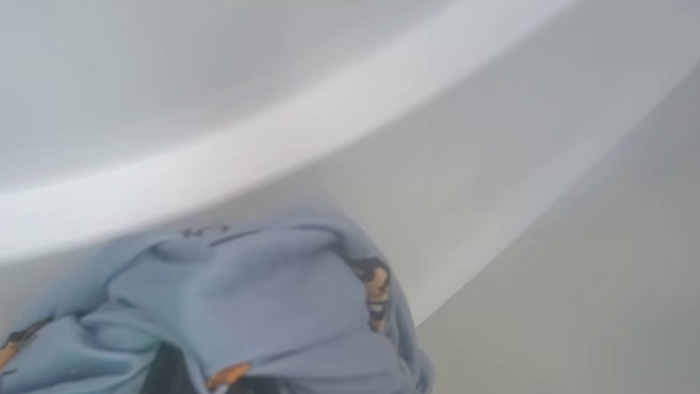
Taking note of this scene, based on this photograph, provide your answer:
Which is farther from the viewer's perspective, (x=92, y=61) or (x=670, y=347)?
(x=670, y=347)

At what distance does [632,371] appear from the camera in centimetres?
54.7

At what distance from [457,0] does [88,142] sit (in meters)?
0.112

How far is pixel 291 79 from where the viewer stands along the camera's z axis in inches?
6.13

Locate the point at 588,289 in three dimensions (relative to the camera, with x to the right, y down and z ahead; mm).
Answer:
(239, 96, 601)

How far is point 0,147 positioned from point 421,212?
0.163 meters

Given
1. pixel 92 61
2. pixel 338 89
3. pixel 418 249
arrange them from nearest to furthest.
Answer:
1. pixel 92 61
2. pixel 338 89
3. pixel 418 249

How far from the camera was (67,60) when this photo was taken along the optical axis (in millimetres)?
114

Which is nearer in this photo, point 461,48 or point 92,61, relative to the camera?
point 92,61

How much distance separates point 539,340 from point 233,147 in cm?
44.4

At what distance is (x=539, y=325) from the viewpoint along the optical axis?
537 millimetres

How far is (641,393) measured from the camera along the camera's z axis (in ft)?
1.745

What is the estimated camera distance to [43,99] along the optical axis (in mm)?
117

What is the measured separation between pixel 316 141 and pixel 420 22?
0.044 m

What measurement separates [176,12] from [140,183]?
0.162ft

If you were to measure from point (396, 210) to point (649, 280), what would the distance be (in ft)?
1.766

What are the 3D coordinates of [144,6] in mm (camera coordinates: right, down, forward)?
(-47, -44, 116)

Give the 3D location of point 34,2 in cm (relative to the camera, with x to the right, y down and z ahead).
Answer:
(-6.5, -4.2, 10.1)

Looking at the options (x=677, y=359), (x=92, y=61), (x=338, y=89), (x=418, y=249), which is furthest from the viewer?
(x=677, y=359)

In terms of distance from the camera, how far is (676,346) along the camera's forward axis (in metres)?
0.597

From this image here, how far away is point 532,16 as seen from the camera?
0.172m

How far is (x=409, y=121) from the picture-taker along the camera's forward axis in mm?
175

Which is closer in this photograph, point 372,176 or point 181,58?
point 181,58
